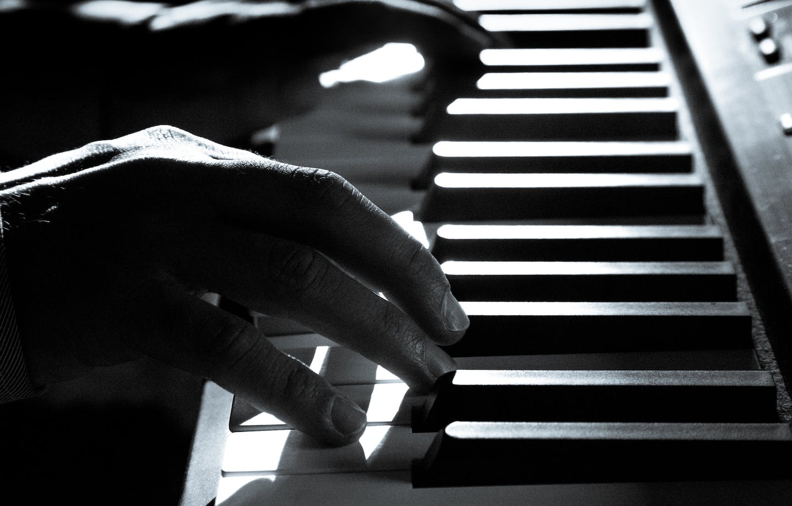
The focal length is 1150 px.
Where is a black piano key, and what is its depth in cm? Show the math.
Location: (599, 397)
Edges: (416, 410), (774, 394)
Size in pixels = √((774 - 416)² + (410 - 394)²) = 358 px
Real size ≈ 9.0 cm
Distance = focal length · real size / size in pixels = 1150 · 9.0 / 358 = 28.9 cm
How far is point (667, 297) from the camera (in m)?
0.327
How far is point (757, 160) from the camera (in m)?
0.348
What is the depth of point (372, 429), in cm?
29.5
